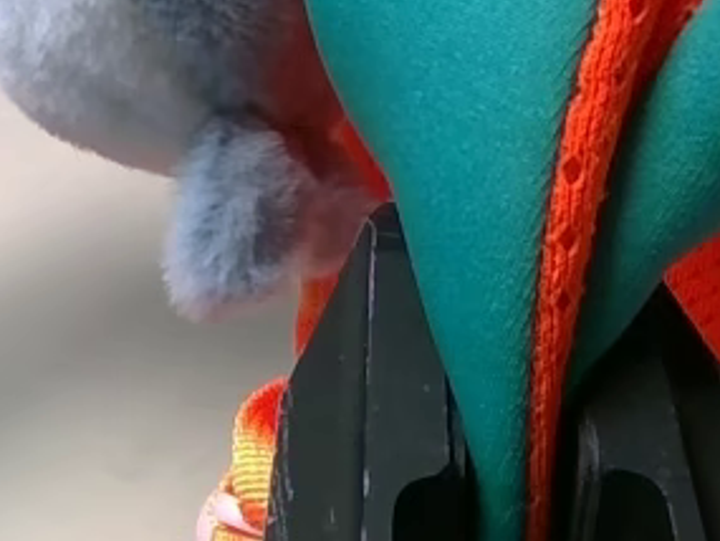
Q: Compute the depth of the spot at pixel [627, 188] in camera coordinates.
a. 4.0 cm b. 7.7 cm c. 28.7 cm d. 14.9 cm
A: b
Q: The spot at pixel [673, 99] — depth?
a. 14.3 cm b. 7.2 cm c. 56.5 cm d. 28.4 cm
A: b
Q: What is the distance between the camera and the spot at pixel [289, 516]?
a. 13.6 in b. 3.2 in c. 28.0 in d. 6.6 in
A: b
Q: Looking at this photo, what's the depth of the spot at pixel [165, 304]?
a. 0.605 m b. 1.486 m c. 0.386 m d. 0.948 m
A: c
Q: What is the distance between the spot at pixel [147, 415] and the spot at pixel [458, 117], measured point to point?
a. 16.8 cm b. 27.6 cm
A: b
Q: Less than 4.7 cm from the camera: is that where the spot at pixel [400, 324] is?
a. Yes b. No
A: b
